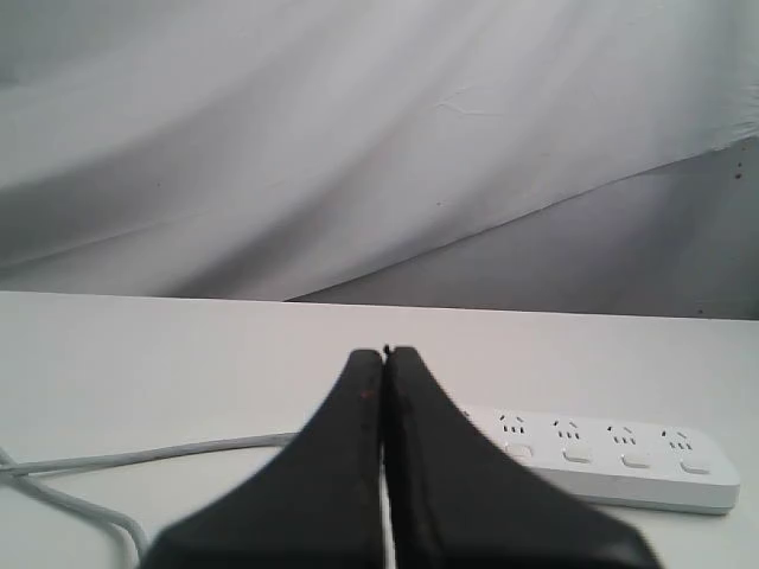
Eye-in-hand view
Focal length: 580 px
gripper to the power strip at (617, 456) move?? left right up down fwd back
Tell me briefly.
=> 6.8 inches to the right, 8.4 inches down and 9.7 inches forward.
